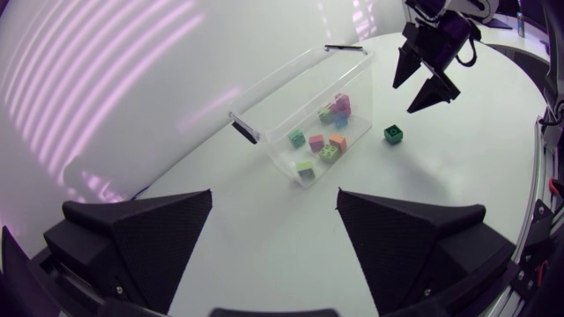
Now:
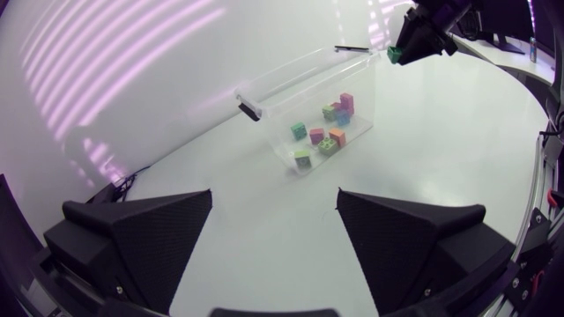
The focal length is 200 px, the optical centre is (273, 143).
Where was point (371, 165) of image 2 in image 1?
[375, 169]
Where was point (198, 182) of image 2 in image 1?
hidden
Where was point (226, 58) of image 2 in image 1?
[210, 67]
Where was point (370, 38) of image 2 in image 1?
[355, 27]
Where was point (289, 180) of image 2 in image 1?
[293, 192]
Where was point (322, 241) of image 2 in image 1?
[335, 253]
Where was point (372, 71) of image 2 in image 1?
[368, 72]
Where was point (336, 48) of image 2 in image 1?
[326, 48]
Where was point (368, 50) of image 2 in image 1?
[362, 49]
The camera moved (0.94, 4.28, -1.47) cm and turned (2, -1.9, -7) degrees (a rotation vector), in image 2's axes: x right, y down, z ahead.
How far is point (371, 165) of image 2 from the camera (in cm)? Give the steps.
In image 1: (375, 169)
Lens distortion: too large to triangulate
Estimated depth ≈ 35.7 cm
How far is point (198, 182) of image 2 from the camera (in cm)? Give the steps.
In image 1: hidden, so can't triangulate
Estimated depth ≈ 51.4 cm
